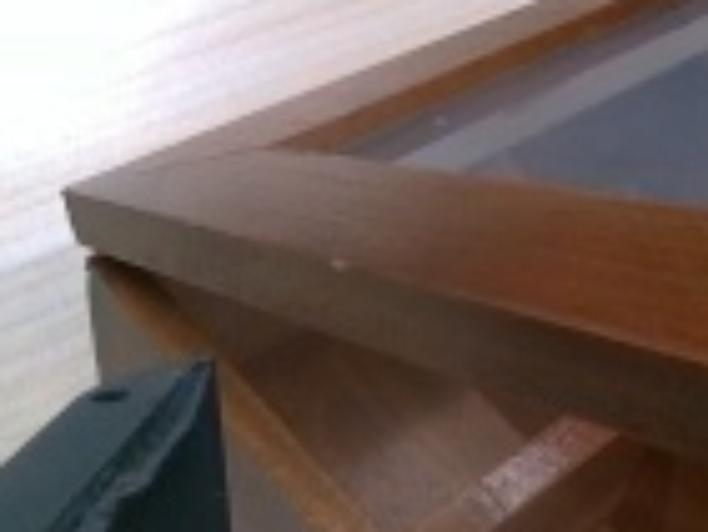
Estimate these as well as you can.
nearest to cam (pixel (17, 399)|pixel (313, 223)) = pixel (313, 223)
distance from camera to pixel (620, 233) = 0.096 meters
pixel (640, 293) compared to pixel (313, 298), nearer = pixel (640, 293)
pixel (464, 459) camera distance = 0.203 meters
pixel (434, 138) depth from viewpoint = 0.191 meters
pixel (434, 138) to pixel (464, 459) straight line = 0.060 meters
